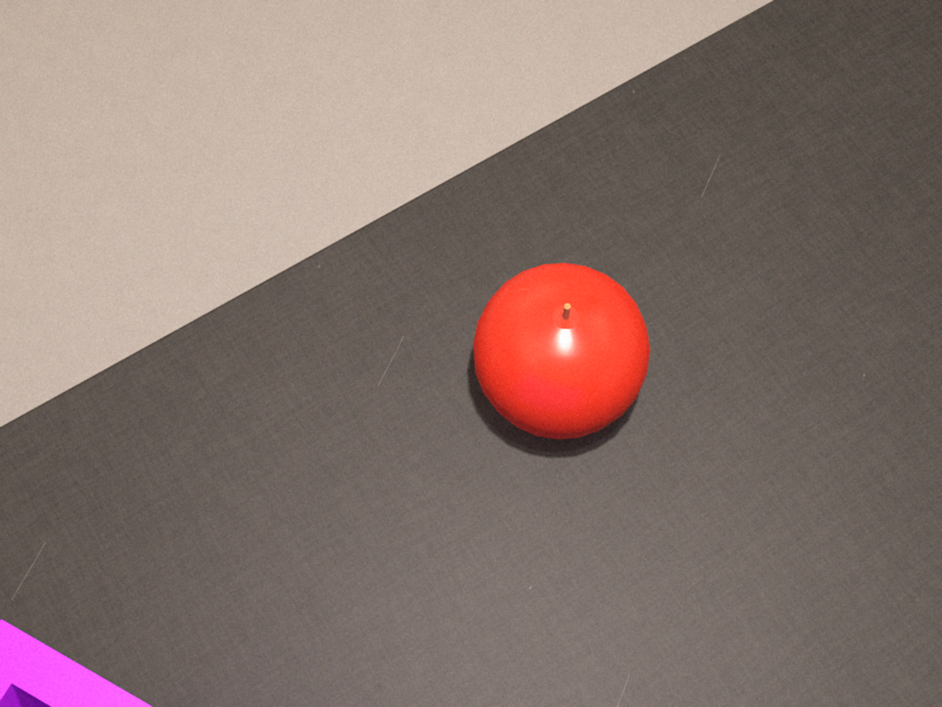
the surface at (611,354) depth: 0.51 m
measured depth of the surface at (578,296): 0.51 m
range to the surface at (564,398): 0.51 m
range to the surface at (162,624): 0.53 m
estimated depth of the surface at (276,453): 0.56 m
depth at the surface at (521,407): 0.52 m
